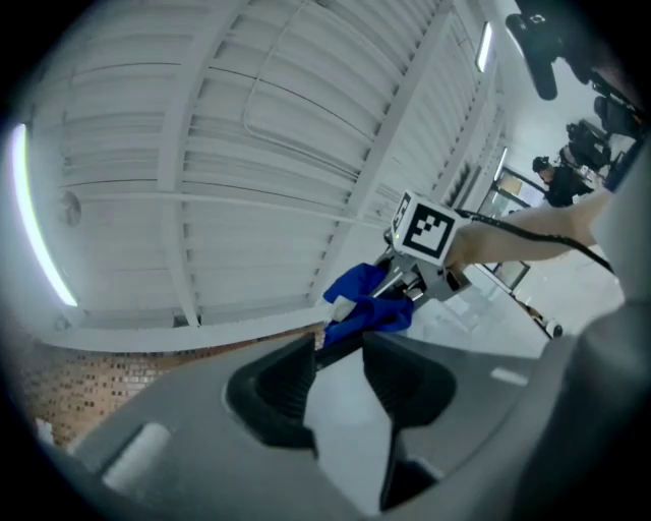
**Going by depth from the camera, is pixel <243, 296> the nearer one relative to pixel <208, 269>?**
no

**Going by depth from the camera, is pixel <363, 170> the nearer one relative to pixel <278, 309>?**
yes

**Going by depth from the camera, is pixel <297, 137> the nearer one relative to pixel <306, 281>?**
yes

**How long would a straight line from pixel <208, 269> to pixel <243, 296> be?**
Looks like 0.54 m.

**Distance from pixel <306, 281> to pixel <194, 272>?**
Straight line: 1.25 m.

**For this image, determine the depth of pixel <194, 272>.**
About 1.11 m.

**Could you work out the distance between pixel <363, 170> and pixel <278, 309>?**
About 1.82 m apart.

